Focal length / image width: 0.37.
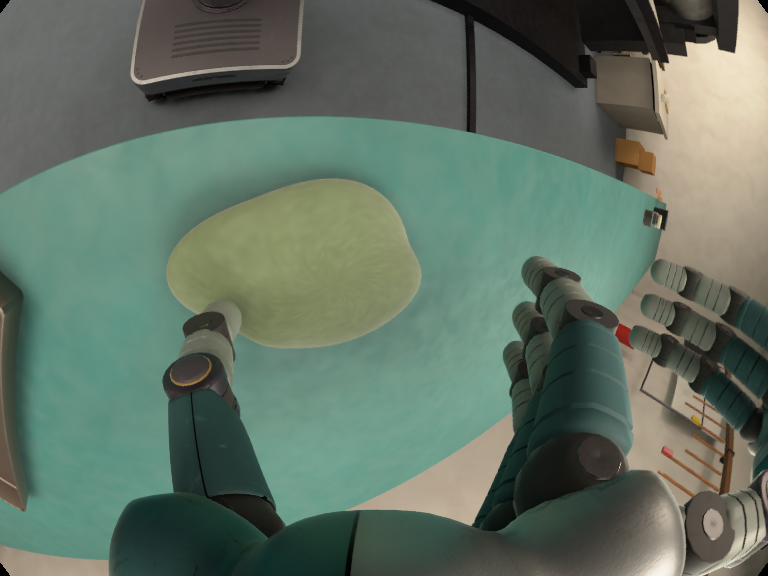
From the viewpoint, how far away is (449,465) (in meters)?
1.431

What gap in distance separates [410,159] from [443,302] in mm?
226

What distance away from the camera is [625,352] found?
7.312 ft

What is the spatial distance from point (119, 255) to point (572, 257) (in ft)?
3.071

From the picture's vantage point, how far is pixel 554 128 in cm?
182.2

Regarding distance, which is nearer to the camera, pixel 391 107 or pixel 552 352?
pixel 552 352

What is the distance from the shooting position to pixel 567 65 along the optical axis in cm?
146.3

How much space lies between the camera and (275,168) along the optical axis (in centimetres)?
24.7

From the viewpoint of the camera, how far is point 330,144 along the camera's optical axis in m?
0.265

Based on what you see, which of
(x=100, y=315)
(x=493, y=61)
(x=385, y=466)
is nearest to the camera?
(x=100, y=315)

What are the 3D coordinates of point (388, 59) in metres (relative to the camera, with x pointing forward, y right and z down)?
(1.022, 0.021, -1.059)

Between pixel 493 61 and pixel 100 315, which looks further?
pixel 493 61

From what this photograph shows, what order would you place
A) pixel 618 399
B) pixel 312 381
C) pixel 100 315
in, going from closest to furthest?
1. pixel 618 399
2. pixel 100 315
3. pixel 312 381

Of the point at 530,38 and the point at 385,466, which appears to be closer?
the point at 385,466

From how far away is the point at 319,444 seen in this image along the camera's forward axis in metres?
0.423

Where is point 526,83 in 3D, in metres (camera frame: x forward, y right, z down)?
(1.493, 1.024, -1.470)

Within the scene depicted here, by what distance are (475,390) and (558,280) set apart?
56.7 centimetres

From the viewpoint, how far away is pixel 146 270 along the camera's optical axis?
210mm

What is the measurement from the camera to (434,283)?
417 millimetres

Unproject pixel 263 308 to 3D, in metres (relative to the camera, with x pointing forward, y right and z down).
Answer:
(0.236, -0.107, 0.018)

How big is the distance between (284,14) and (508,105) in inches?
59.40

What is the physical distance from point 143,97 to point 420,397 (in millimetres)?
1312

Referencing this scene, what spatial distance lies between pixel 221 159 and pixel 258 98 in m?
0.935
